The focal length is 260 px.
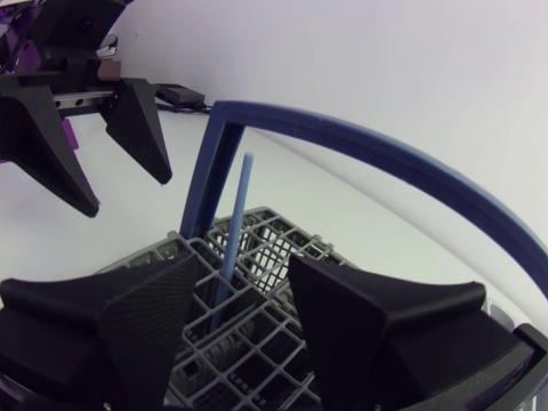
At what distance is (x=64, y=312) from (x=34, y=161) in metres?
0.113

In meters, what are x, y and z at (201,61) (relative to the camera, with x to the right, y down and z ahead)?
(-0.297, -0.616, 0.952)

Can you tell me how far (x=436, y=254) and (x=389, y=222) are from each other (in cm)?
13.6

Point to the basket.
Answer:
(263,247)

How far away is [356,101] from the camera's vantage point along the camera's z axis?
1.998 ft

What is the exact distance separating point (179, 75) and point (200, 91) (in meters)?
0.209

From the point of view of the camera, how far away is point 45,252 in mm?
212

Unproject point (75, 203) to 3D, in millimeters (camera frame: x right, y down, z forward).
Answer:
(-97, 0, 101)

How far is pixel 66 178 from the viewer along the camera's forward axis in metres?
0.093

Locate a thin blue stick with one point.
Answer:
(236, 219)

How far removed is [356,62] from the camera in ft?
1.882

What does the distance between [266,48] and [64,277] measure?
822mm

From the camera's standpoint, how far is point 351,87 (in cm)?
60.8

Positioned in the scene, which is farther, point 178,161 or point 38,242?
point 178,161

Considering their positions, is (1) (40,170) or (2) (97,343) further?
(1) (40,170)

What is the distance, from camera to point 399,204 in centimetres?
60.4

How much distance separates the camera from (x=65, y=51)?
0.329 feet

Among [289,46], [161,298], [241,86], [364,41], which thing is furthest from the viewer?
[241,86]

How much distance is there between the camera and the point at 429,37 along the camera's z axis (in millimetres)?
433
